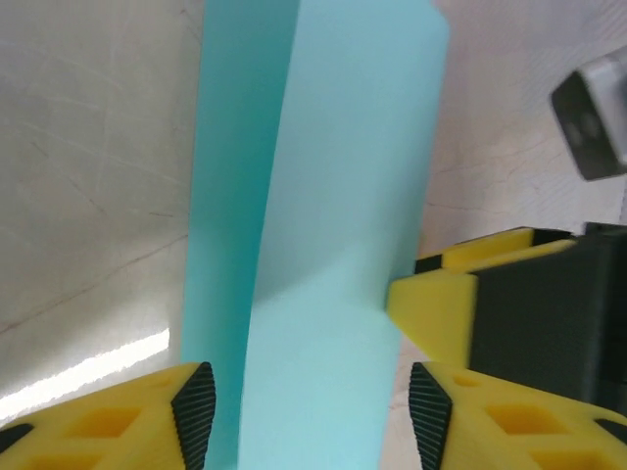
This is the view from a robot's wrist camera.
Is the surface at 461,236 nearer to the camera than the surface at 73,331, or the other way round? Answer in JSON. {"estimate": "surface at 73,331"}
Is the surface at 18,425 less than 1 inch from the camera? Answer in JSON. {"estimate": false}
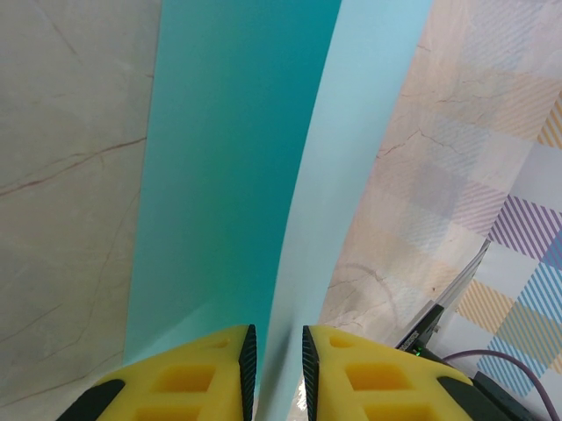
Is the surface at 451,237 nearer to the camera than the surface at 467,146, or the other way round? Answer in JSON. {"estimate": "surface at 467,146"}
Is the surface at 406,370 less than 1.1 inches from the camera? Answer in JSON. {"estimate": false}
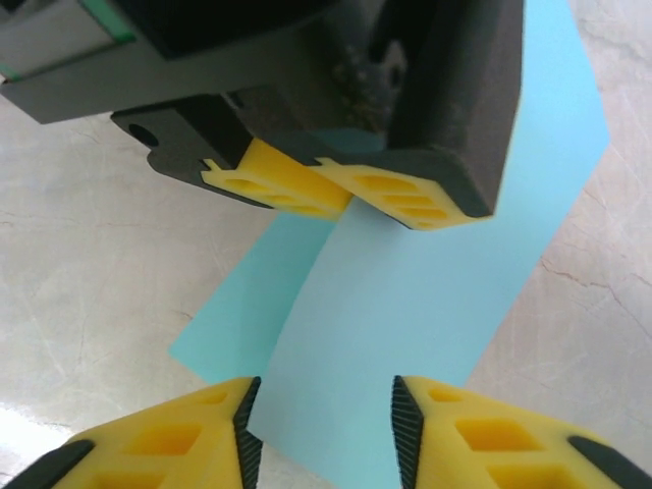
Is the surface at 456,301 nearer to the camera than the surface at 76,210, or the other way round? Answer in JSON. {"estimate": "surface at 76,210"}
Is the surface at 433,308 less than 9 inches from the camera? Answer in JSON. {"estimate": true}
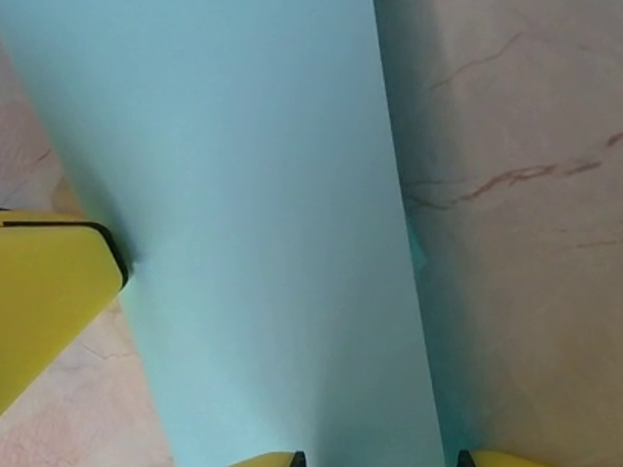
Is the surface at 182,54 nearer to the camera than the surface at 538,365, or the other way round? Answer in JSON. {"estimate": "surface at 538,365"}
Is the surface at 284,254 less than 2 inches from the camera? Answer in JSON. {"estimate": false}
